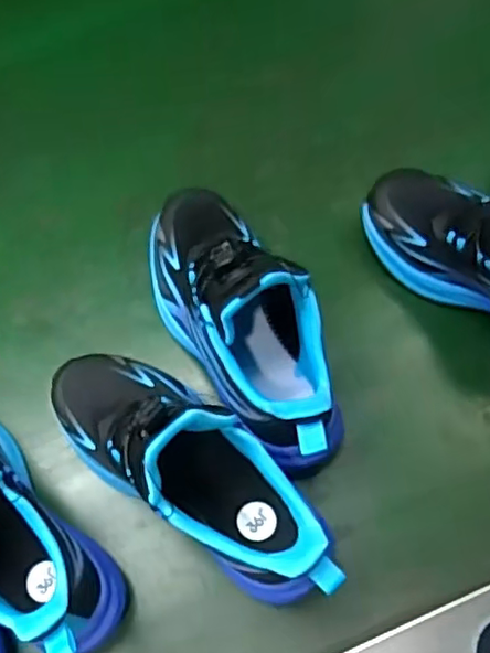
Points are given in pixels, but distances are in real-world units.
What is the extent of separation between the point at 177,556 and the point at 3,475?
0.142 meters

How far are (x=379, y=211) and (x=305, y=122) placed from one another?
145 mm

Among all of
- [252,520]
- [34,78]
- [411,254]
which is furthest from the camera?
[34,78]

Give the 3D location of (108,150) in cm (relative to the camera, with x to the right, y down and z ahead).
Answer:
(-11.8, -14.9, 62.6)

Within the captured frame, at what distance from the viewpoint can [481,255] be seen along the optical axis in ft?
1.609

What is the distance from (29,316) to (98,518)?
0.586ft

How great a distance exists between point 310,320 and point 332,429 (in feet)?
0.305

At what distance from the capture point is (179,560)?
0.485 metres

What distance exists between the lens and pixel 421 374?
0.569m

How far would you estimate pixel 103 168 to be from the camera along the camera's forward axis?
61.8 cm

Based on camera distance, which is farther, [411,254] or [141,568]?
[411,254]

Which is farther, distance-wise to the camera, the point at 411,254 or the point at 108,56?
the point at 108,56

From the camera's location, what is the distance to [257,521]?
46.8 centimetres

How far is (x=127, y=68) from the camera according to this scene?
2.202 ft

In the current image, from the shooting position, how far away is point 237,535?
1.533 ft

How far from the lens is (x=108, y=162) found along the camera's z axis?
620mm

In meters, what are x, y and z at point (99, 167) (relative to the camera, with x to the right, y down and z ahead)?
(-0.125, -0.134, 0.619)

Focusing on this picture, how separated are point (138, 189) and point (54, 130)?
95mm

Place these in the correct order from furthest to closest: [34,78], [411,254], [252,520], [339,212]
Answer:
[34,78] > [339,212] > [411,254] > [252,520]

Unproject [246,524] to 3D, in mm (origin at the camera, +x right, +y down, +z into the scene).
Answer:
(1, 138, 468)

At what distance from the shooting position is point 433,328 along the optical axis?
57.2 cm

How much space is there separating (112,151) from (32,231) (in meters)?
0.100

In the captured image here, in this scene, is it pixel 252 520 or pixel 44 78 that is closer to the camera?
pixel 252 520
